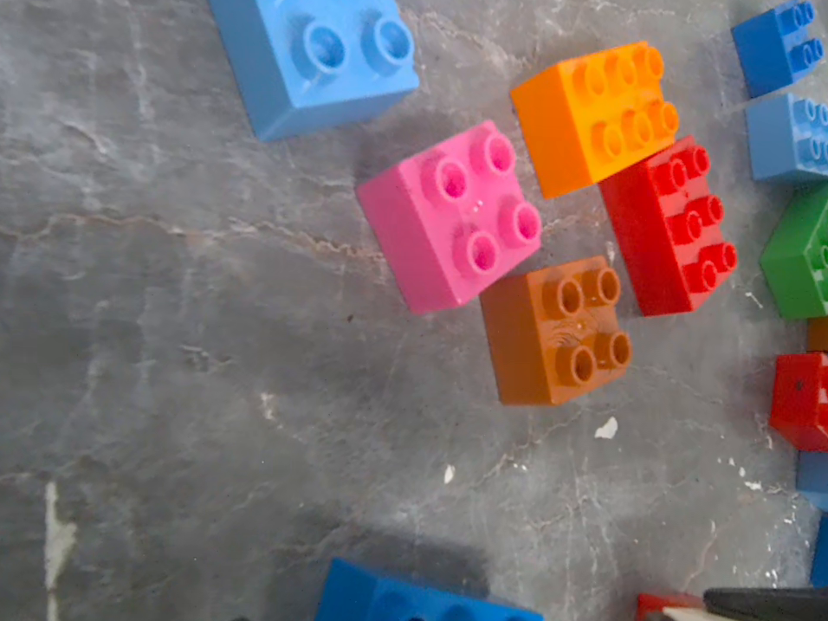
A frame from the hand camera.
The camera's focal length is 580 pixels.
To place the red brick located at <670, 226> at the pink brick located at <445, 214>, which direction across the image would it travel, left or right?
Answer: left
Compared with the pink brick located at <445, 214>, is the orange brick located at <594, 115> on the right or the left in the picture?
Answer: right
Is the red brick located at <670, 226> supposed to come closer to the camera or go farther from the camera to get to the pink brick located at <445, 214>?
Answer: closer
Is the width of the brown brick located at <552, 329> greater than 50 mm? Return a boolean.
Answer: False
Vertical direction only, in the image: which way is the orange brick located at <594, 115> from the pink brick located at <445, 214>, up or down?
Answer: up
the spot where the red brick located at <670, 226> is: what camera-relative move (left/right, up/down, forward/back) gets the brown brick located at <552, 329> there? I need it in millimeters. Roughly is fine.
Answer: 45 right, 29 up, 40 forward
